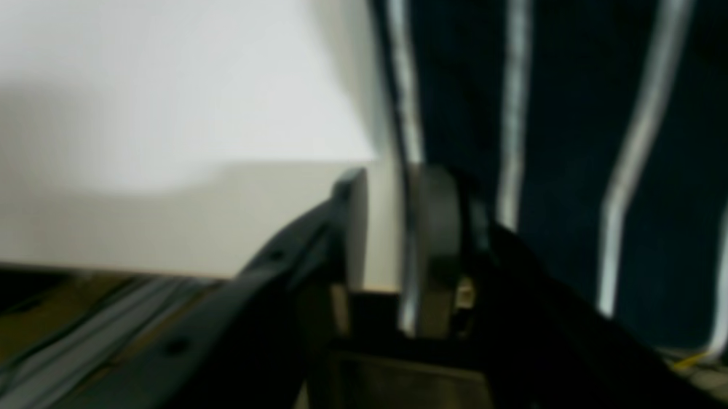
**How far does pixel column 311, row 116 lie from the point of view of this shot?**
about 12.4 centimetres

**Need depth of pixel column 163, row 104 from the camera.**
about 14.1 centimetres

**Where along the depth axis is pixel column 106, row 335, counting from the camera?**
about 50.3 centimetres

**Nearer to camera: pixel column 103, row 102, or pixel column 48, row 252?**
pixel column 103, row 102

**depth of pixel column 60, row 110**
about 15.9 centimetres

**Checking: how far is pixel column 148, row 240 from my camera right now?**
about 16.7 centimetres

